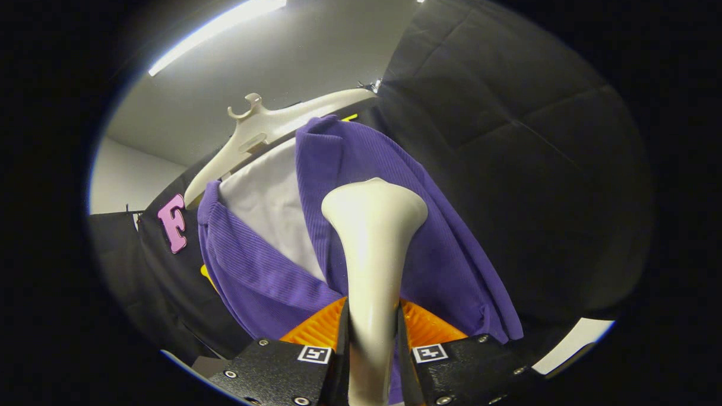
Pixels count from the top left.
- pixel 369,105 range from camera: 28.2 cm
- pixel 339,178 camera depth: 20.2 cm
- pixel 382,297 z distance from camera: 10.9 cm
- depth reading for pixel 489,246: 64.7 cm
- pixel 307,118 depth from viewpoint: 24.7 cm
